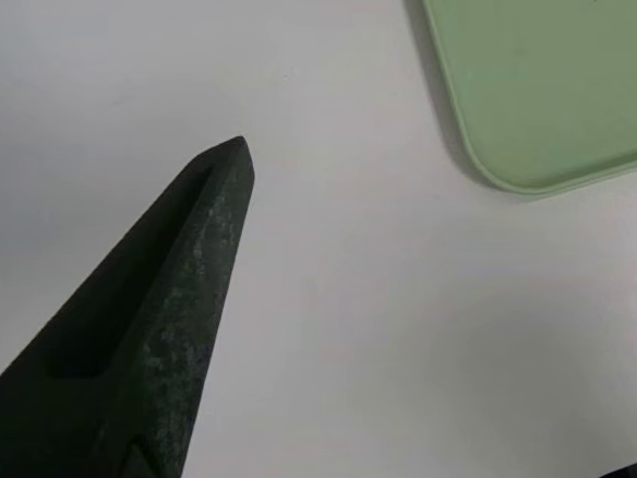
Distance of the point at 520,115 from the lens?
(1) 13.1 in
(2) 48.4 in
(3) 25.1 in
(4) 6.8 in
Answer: 1
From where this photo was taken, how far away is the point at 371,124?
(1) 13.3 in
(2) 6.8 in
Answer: 1
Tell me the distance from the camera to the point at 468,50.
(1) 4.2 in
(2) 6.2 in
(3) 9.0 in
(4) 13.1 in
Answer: 4
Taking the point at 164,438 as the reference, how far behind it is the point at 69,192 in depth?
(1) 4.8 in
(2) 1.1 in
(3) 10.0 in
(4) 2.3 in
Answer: 3
